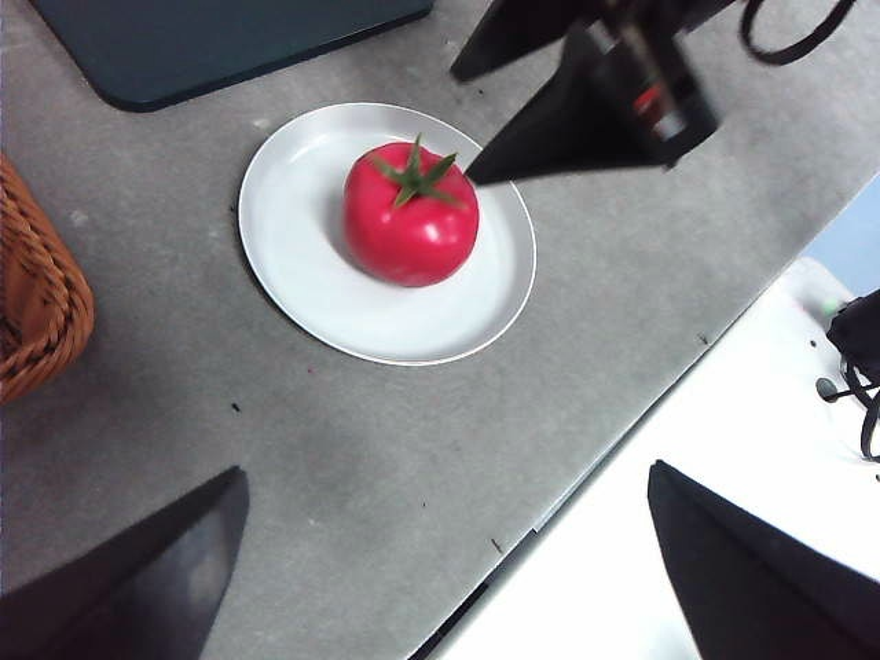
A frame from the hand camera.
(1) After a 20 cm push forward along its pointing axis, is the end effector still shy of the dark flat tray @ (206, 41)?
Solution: Yep.
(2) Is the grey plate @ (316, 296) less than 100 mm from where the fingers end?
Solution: Nope.
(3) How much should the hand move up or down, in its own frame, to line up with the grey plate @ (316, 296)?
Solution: For the arm to point straight at the grey plate @ (316, 296), its up/down shift in the tool frame is 3.7 cm down.
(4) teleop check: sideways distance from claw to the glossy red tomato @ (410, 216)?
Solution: Looks like 2.3 cm left.
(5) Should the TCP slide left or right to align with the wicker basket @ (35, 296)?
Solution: Confirmed: left.
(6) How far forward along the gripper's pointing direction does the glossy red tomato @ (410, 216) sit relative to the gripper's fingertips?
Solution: 23.4 cm more.
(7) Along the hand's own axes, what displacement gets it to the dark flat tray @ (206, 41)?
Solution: Move 15.8 cm left, 10.4 cm up and 33.9 cm forward.
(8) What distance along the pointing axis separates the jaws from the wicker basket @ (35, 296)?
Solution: The wicker basket @ (35, 296) is 15.4 cm ahead.
